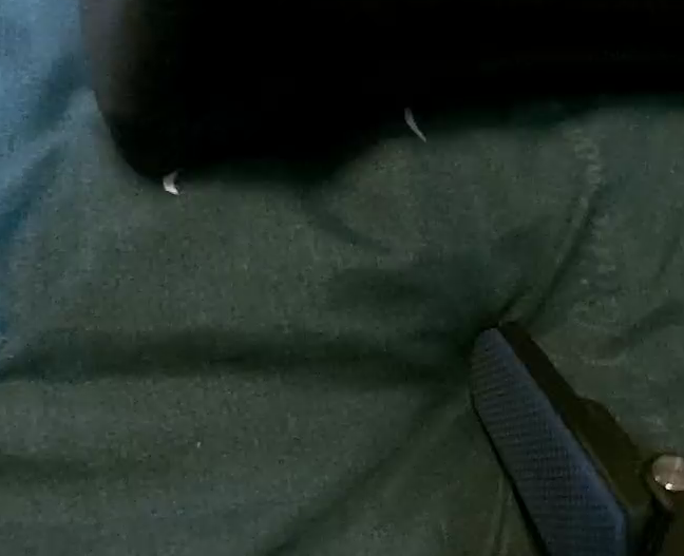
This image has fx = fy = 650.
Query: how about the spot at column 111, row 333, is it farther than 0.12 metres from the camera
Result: no
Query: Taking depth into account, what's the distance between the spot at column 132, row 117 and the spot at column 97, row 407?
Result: 0.048 metres
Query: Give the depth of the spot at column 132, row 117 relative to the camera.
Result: 0.100 metres
